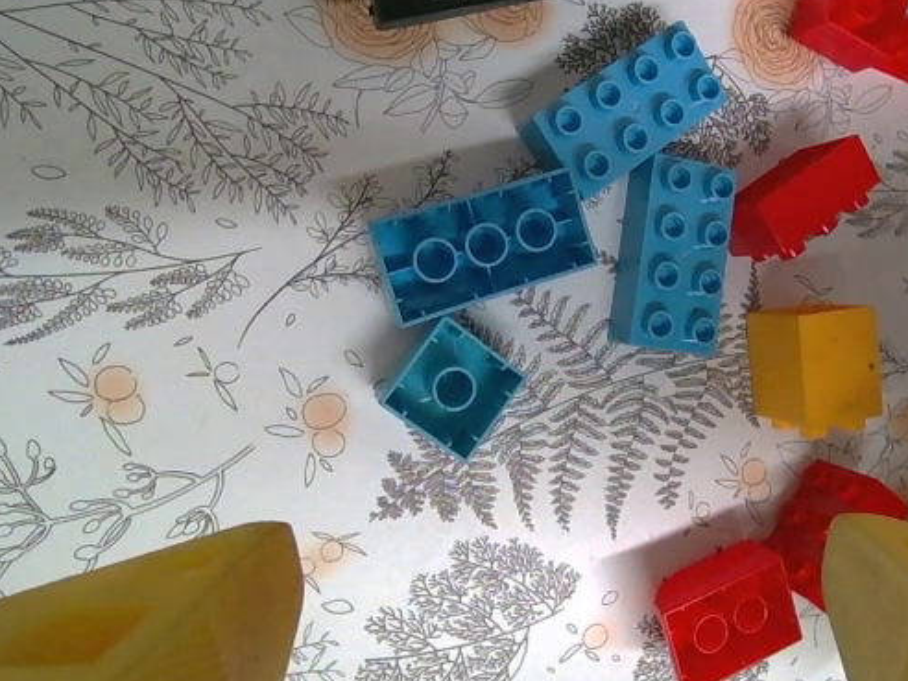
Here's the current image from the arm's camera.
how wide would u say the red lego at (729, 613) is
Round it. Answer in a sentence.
The real-world width of the red lego at (729, 613) is close to 5 cm.

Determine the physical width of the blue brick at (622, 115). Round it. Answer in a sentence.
The estimated width of the blue brick at (622, 115) is 3 cm.

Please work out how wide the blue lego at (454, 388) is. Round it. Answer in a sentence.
The blue lego at (454, 388) measures 3 cm across.

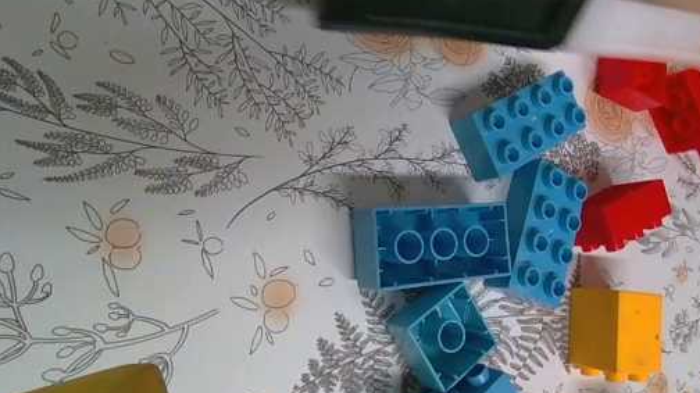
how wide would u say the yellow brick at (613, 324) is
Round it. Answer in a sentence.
The real-world width of the yellow brick at (613, 324) is close to 4 cm.

